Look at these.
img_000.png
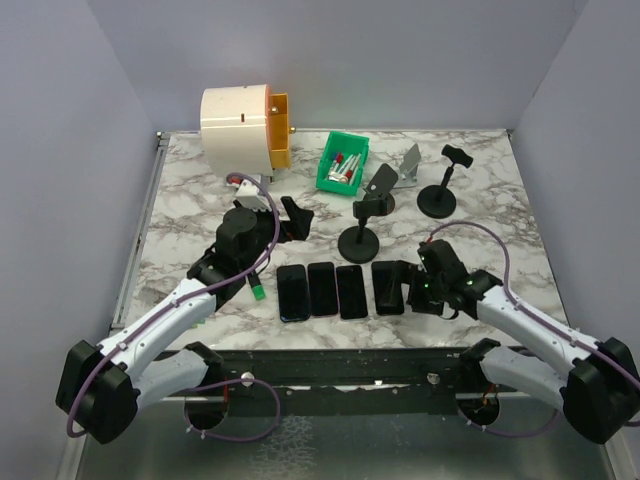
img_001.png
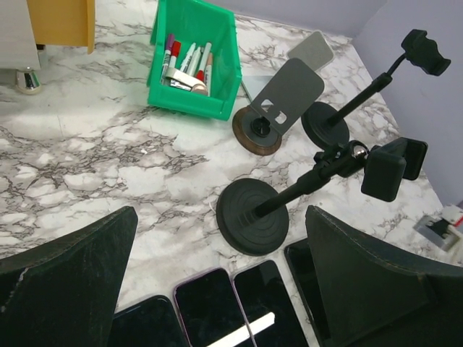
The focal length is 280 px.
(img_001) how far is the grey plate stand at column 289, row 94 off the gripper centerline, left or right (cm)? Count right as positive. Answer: +8.7
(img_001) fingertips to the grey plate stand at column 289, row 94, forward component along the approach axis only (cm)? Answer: 27.2
